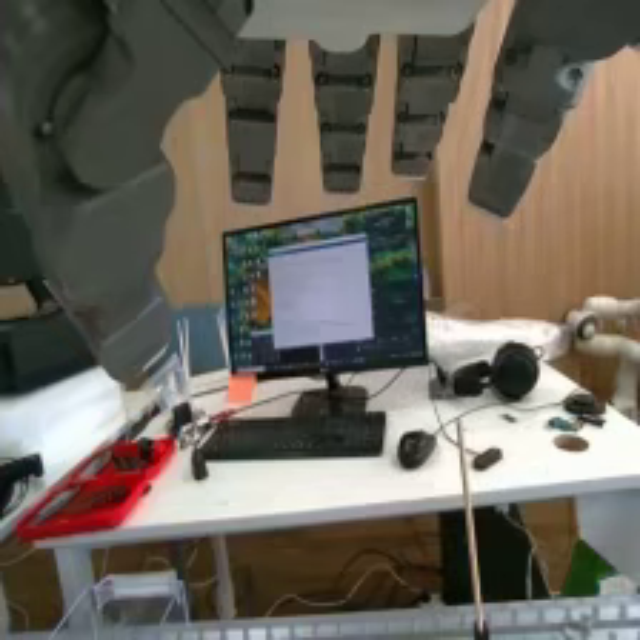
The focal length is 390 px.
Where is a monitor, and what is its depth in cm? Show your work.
Location: (324, 292)
Edges: (228, 296), (422, 283)
Size in pixels = √((422 - 228)² + (296 - 283)²) = 194 px
True size ≈ 53.4 cm
Depth = focal length · true size / size in pixels = 390 · 53.4 / 194 = 107.4 cm
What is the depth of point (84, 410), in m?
1.191
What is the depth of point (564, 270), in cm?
244.9
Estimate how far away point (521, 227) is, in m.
2.428
